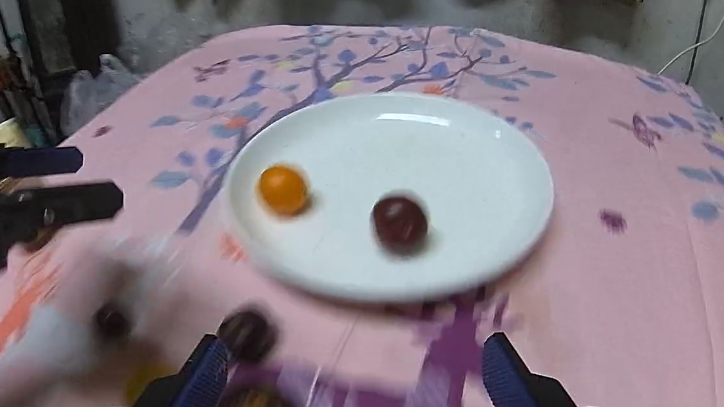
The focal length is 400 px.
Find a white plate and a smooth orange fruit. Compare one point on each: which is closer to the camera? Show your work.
White plate: at (480, 178), depth ≈ 31.7 cm
Smooth orange fruit: at (283, 187), depth ≈ 28.1 cm
Compare the depths: 28.1 < 31.7
Closer: smooth orange fruit
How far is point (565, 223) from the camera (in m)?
0.279
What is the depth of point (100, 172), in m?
0.388
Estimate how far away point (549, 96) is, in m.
0.431
